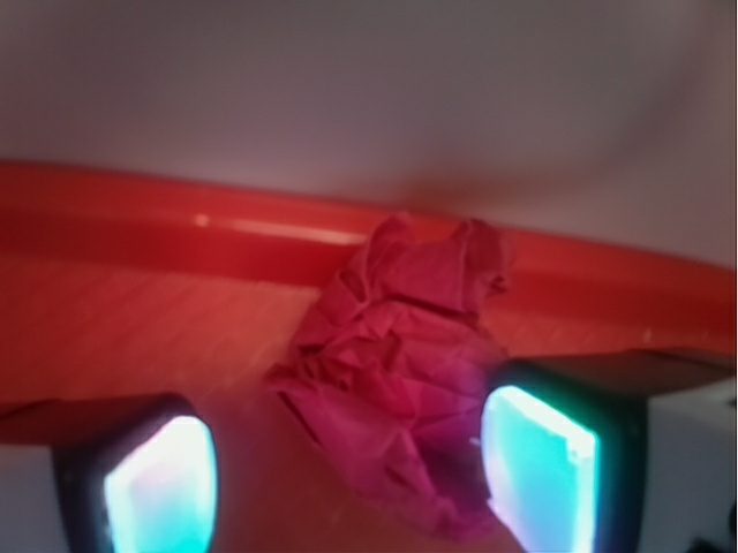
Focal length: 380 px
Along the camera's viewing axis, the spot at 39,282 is 4.0 inches out.
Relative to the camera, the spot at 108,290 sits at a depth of 4.0 inches.
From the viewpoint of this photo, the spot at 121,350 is 3.9 inches away.
